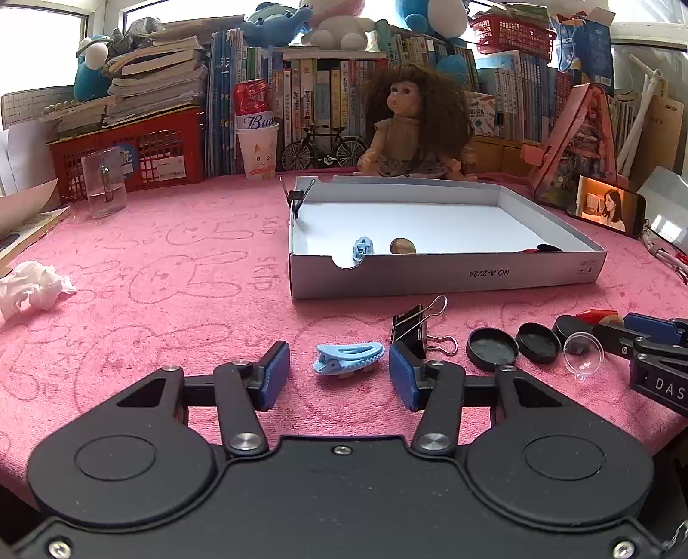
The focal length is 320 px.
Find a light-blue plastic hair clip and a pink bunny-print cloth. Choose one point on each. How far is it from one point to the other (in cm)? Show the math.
Light-blue plastic hair clip: pixel (347, 355), depth ≈ 15.6 cm
Pink bunny-print cloth: pixel (173, 274), depth ≈ 24.7 cm
Offset across the image ≈ 15.2 cm
Depth offset = 24.7 - 15.6 = 9.1 cm
Total distance = sqrt(offset across the image^2 + depth offset^2) = sqrt(15.2^2 + 9.1^2) = 17.7 cm
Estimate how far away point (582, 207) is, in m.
0.425
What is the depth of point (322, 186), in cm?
40.5
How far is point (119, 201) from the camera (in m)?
0.414
